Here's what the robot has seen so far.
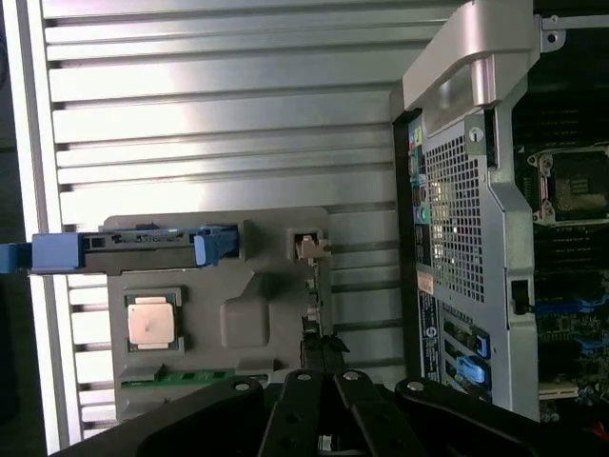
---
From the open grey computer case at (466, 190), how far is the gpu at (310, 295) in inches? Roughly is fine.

The estimated distance from the gpu at (310, 295) to the open grey computer case at (466, 190) is 6 in.

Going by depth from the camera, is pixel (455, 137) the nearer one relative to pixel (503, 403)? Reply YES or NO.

NO

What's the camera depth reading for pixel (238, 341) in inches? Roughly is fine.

Seen from the camera, pixel (238, 341) lies at a depth of 9 in.

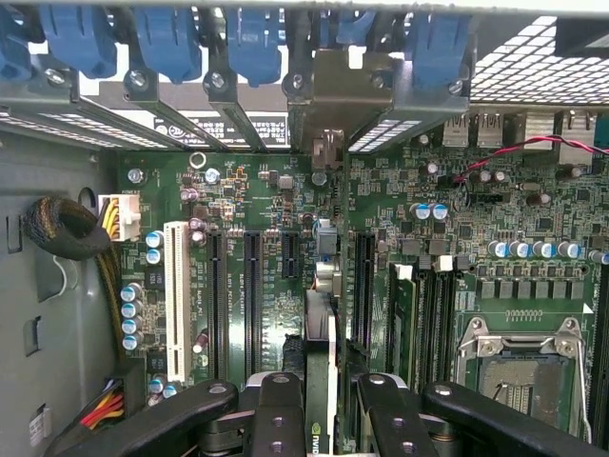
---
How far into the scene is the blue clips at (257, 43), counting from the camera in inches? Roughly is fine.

The distance between the camera and the blue clips at (257, 43) comes out to 3 in.

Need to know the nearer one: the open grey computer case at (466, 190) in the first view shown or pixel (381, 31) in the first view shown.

Of pixel (381, 31) in the first view shown and the open grey computer case at (466, 190) in the first view shown, the one nearer the lens is the open grey computer case at (466, 190) in the first view shown.

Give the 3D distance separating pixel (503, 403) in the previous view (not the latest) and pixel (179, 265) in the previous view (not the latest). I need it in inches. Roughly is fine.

Straight-line distance, pixel (503, 403) in the previous view (not the latest) to pixel (179, 265) in the previous view (not the latest): 8 in.

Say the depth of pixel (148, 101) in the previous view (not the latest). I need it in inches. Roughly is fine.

Pixel (148, 101) in the previous view (not the latest) lies at roughly 14 in from the camera.

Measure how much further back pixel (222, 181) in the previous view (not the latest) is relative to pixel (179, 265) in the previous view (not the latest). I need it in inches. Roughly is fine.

Depth-wise, pixel (222, 181) in the previous view (not the latest) exceeds pixel (179, 265) in the previous view (not the latest) by 6 in.

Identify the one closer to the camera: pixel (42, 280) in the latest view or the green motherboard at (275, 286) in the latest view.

Measured from the camera, the closer of pixel (42, 280) in the latest view and the green motherboard at (275, 286) in the latest view is pixel (42, 280) in the latest view.

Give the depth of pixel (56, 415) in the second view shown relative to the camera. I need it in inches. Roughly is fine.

In camera coordinates, pixel (56, 415) in the second view shown has a depth of 7 in.

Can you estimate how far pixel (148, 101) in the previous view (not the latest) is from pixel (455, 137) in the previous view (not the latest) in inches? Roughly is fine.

Measured point to point, pixel (455, 137) in the previous view (not the latest) and pixel (148, 101) in the previous view (not the latest) are 11 in apart.

